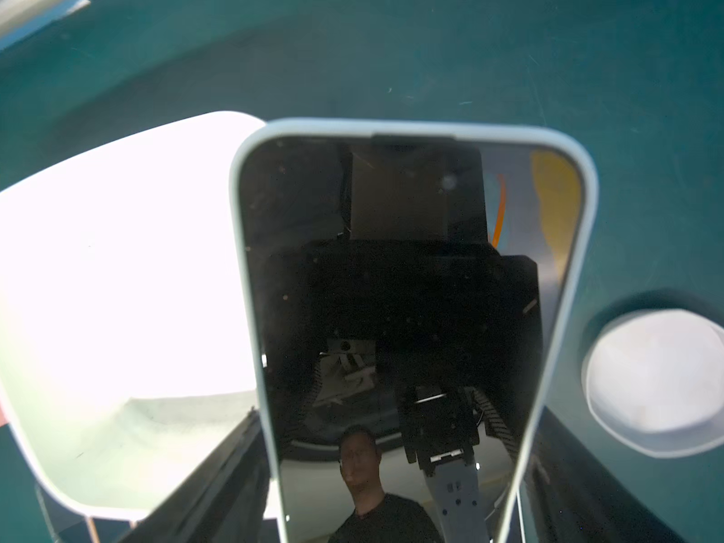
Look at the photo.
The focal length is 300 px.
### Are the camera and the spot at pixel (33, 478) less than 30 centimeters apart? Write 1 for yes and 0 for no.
0

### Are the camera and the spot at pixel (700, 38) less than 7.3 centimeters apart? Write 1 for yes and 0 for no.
0

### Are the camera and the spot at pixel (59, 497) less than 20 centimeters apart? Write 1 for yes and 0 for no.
0

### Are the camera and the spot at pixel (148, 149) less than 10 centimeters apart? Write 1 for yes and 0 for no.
0

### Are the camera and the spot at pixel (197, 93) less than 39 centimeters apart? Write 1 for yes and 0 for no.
1

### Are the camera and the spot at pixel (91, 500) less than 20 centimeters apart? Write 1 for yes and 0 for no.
0

